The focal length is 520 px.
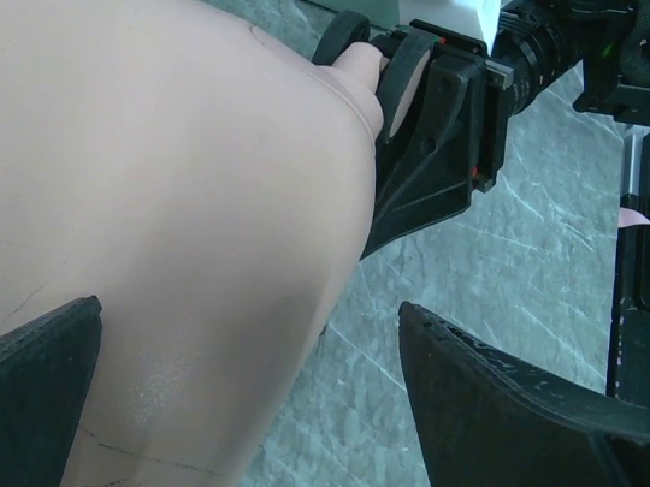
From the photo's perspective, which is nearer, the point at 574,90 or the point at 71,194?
the point at 71,194

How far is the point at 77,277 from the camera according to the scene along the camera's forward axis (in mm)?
159

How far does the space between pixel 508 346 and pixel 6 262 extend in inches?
15.63

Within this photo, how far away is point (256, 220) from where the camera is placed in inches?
7.21

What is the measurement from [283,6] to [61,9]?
0.36 m

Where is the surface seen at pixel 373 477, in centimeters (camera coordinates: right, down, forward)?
(3.5, 17.2, 38.2)

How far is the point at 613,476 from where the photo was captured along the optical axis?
0.06 meters

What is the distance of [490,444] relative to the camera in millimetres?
91

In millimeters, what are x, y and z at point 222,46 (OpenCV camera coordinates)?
(-40, -77, 200)

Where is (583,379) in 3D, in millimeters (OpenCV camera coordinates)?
(216, 115, 460)

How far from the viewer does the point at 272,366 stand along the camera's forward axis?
0.17 meters

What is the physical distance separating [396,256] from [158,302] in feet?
1.01

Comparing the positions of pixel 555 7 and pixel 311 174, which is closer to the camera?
pixel 311 174

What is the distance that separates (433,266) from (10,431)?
39.5 centimetres

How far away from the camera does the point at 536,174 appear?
1.716 ft

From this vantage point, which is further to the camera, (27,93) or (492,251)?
(492,251)

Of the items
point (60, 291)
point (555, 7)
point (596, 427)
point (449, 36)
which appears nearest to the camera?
point (596, 427)

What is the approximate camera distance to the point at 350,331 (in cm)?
41.5

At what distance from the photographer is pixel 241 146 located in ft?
0.62

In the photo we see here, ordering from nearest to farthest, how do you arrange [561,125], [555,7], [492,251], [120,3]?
[120,3], [555,7], [492,251], [561,125]

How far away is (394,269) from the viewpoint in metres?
0.44

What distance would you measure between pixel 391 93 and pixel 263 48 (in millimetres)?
58

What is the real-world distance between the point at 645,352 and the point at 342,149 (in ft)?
1.36
